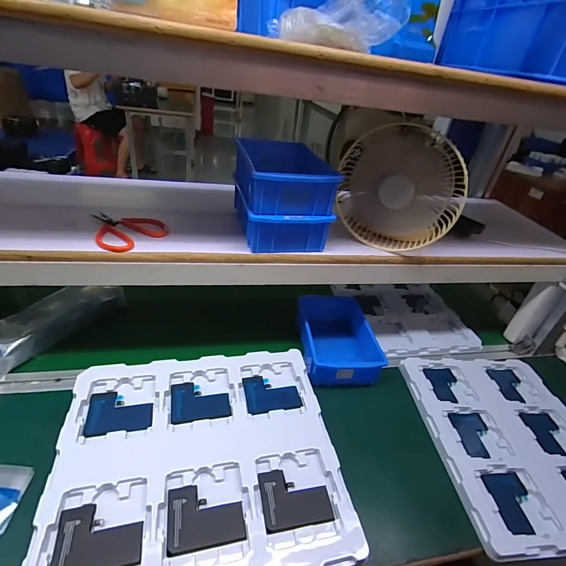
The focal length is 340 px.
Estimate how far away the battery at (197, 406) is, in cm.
46.2
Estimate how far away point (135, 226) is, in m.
0.510
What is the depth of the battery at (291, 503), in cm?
38.2
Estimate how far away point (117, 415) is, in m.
0.432
